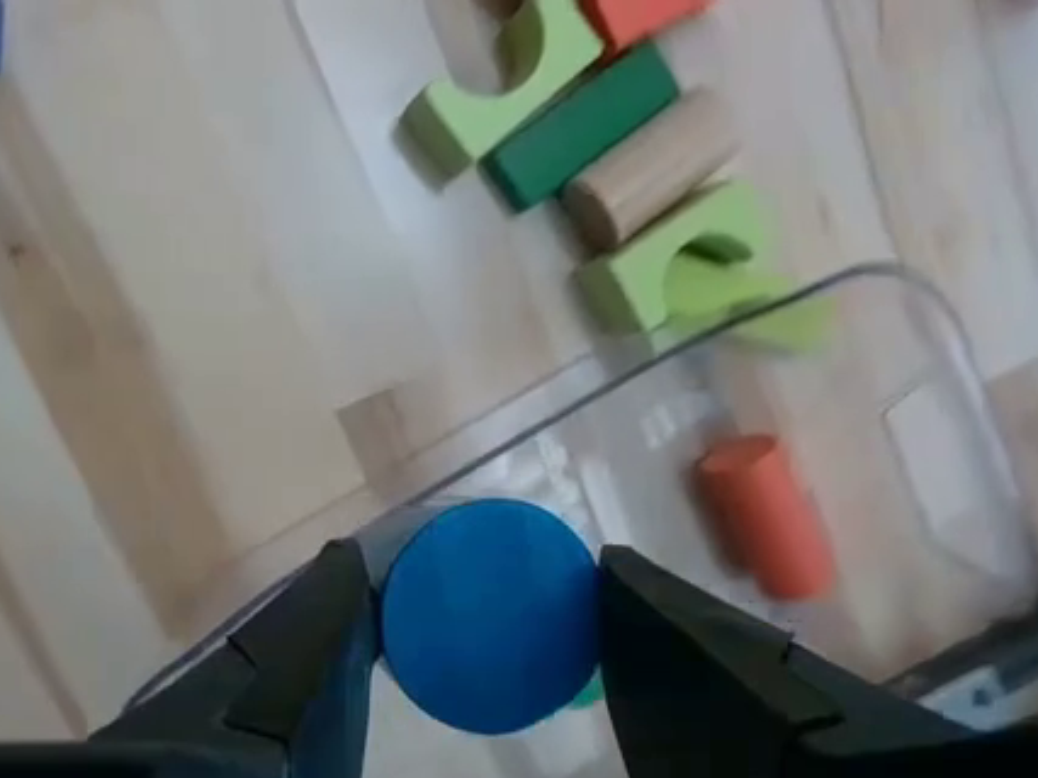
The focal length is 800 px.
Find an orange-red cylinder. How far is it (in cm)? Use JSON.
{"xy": [757, 499], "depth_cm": 29.7}
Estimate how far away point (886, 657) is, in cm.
35.5
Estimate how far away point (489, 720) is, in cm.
9.6
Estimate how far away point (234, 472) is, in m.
0.285
